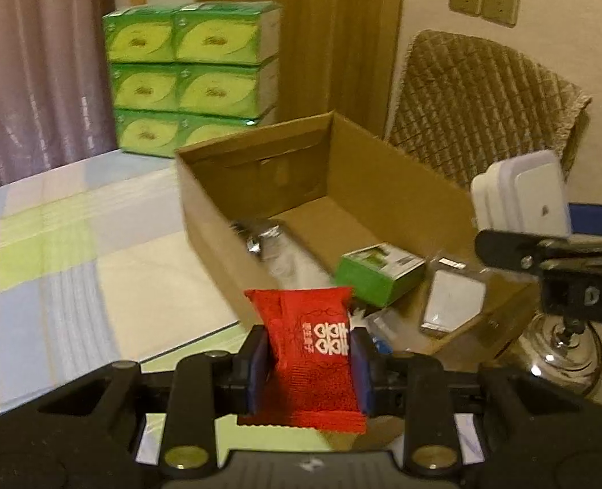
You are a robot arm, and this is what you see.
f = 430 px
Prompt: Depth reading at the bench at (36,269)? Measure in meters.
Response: Roughly 0.466 metres from the viewpoint.

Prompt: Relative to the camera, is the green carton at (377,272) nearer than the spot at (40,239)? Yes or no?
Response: Yes

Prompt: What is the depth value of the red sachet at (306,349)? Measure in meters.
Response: 0.148 metres, roughly.

